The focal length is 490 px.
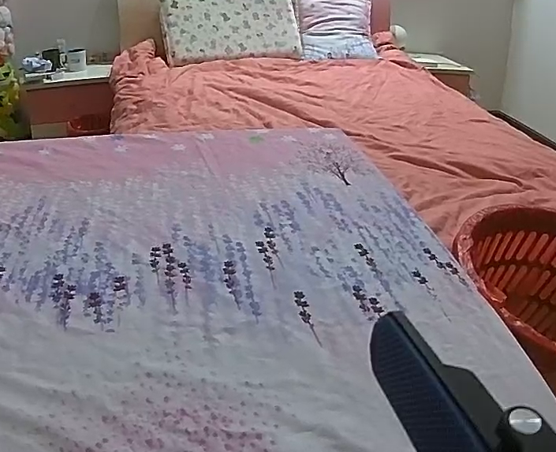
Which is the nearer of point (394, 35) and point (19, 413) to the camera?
point (19, 413)

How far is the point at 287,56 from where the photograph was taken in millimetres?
2181

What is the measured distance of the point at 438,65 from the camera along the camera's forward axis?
250.1 cm

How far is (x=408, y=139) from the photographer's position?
1.454m

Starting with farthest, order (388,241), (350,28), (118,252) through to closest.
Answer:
(350,28)
(388,241)
(118,252)

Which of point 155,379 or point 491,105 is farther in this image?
point 491,105

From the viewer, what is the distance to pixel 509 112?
3.072 metres

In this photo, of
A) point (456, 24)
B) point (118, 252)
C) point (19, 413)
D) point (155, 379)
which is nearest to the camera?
point (19, 413)

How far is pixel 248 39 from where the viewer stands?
2.120 m

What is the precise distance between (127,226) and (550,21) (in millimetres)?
3095

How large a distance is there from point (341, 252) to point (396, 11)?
2.561 metres

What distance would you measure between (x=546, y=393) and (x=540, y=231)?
0.313 m

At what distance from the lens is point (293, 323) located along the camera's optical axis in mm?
353

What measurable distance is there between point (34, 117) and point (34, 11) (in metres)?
0.569

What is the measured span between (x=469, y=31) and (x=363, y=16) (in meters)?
0.914

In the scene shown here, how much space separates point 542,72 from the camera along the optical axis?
8.870 ft

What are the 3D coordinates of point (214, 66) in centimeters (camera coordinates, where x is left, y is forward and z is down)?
(25.9, 200.9, -68.8)

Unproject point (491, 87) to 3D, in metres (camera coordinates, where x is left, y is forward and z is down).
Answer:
(-1.519, 3.036, -0.903)

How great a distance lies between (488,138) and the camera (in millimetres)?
1491

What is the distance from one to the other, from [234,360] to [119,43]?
226.9cm

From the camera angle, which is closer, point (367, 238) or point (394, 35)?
point (367, 238)

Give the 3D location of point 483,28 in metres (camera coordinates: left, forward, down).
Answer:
(-1.412, 2.799, -1.233)

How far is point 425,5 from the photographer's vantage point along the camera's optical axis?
2.611 meters
